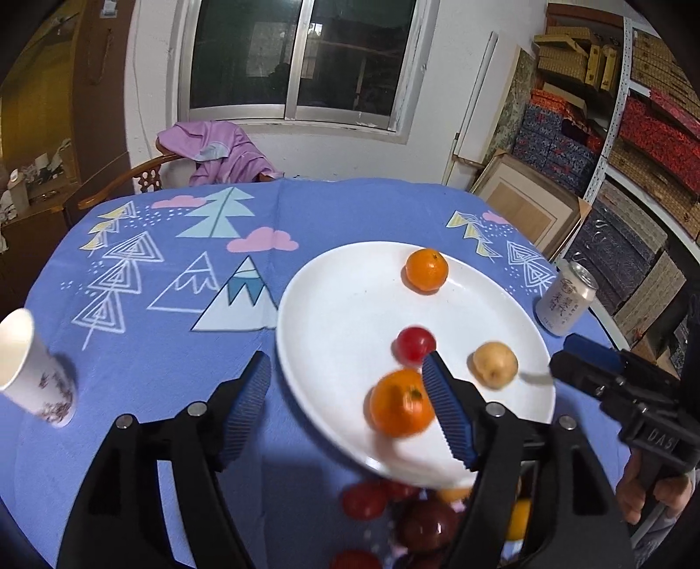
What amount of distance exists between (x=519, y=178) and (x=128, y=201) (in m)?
1.527

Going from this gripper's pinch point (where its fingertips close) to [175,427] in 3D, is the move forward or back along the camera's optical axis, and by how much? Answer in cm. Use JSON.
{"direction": "back", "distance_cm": 7.0}

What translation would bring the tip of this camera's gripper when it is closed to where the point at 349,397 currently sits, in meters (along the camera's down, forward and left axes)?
(0.044, 0.053, -0.003)

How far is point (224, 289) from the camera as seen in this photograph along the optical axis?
0.254m

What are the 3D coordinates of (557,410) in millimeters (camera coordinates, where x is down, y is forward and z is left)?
(131, 199, -228)

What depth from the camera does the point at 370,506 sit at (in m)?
0.119

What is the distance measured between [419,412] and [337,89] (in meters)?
1.397

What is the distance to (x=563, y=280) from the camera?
0.259 meters

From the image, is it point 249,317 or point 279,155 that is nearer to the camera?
point 249,317

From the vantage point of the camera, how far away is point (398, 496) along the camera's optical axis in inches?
4.98

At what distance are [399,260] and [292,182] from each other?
0.258 meters

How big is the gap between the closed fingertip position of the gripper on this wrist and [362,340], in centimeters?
10.0

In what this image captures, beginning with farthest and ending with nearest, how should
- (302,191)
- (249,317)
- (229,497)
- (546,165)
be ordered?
(546,165) → (302,191) → (249,317) → (229,497)

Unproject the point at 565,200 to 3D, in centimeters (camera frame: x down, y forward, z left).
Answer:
(-38.9, 84.7, -97.6)

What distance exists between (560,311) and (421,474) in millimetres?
285

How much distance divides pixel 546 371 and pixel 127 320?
1.348 ft

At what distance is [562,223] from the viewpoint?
0.861m

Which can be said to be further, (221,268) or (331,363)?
(221,268)

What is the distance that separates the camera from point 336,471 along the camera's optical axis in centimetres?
15.1

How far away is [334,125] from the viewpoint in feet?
3.713

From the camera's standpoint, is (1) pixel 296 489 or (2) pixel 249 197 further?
(2) pixel 249 197

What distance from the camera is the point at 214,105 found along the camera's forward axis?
3.203 feet

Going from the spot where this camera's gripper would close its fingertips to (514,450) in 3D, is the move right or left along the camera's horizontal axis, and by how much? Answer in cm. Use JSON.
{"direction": "right", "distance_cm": 4.6}

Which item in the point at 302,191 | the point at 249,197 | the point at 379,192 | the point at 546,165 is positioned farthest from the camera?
the point at 546,165

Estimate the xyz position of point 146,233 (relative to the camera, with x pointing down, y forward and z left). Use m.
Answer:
(-0.077, 0.295, 0.279)

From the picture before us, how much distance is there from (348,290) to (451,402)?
0.189m

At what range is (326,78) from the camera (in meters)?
1.002
